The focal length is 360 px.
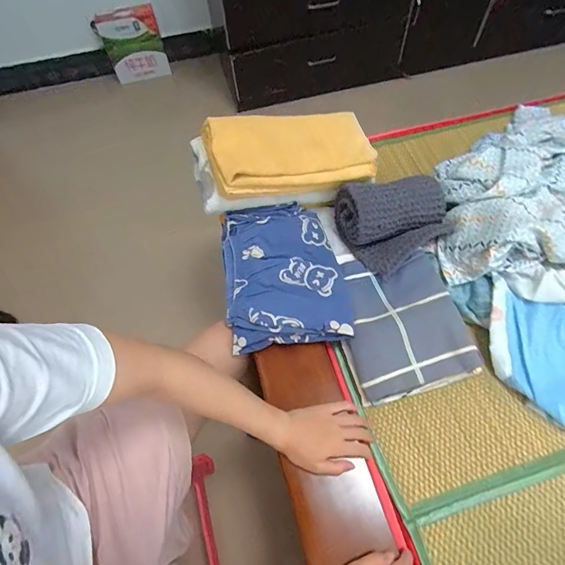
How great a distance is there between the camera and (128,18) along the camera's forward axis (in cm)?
148.4

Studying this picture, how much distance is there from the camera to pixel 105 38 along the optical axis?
5.186 feet

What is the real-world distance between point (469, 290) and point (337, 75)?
1.441 meters

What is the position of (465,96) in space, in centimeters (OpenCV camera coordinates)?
(100.0, -101.6, 194.2)

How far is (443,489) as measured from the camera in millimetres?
514

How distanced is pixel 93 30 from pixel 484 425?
1949 millimetres

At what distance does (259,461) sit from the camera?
0.998m

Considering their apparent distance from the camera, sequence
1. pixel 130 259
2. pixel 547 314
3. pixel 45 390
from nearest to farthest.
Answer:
1. pixel 45 390
2. pixel 547 314
3. pixel 130 259

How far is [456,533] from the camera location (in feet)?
1.598

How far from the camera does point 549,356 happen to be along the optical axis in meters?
0.567

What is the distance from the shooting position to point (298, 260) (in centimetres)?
64.1

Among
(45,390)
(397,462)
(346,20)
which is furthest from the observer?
(346,20)

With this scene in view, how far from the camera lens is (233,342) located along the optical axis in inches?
23.06

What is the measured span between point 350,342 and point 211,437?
632 millimetres

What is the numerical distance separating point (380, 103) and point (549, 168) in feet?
4.679

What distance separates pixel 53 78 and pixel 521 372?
2.072 metres

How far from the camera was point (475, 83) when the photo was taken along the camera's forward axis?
1.894 metres

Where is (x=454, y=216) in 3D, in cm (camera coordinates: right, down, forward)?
(31.5, -12.0, 65.0)

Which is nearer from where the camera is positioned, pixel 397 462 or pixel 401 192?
pixel 397 462

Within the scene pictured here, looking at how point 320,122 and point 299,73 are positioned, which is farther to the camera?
point 299,73

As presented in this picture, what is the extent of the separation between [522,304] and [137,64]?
1.855 meters

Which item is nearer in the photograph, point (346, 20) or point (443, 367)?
point (443, 367)

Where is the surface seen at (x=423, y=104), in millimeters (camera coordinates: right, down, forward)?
(781, -982, 1959)
